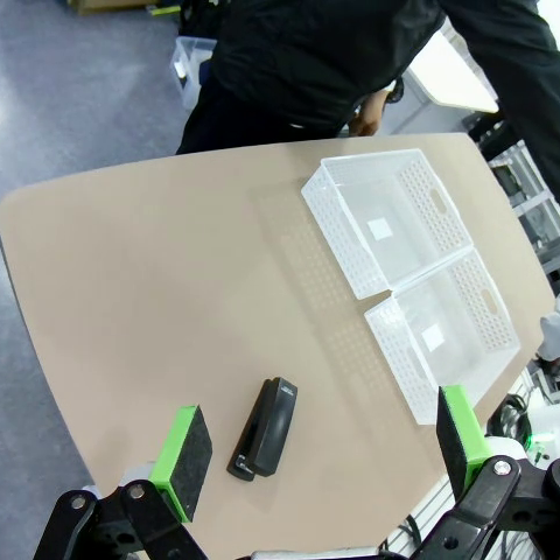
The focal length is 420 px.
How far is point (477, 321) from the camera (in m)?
0.756
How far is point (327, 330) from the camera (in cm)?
57.6
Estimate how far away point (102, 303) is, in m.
0.430
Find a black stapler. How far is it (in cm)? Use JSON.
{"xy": [259, 448], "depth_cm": 40.7}
